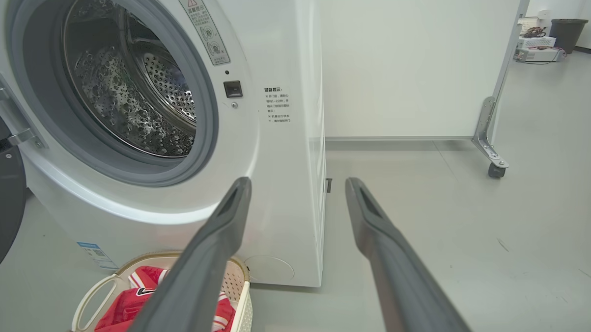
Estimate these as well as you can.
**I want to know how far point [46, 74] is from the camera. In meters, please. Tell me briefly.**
Point [46, 74] appears at a camera distance of 0.369 m.

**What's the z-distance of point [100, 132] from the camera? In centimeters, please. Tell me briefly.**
Point [100, 132] sits 45.8 cm from the camera.

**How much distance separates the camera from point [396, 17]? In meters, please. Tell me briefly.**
In camera coordinates, point [396, 17] has a depth of 0.746 m.

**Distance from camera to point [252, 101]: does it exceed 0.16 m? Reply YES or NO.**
YES

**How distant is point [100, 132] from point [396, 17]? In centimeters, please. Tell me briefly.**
The straight-line distance between point [396, 17] and point [100, 132] is 83.7 cm.

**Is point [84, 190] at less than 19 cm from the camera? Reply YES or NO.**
NO

